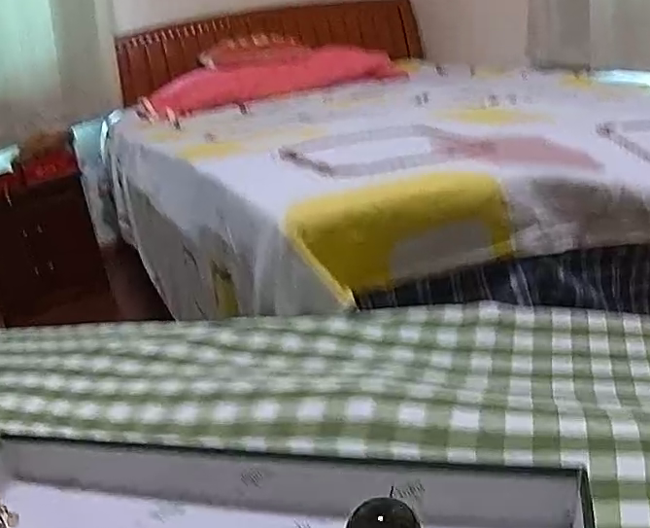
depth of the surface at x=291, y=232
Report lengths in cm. 50.5 centimetres
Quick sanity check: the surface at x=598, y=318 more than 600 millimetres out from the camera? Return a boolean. false
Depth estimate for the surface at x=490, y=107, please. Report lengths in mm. 1087 millimetres
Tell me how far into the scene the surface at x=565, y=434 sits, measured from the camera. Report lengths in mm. 279 millimetres
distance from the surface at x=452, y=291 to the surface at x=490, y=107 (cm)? 65.0 centimetres
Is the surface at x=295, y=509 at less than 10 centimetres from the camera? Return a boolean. false
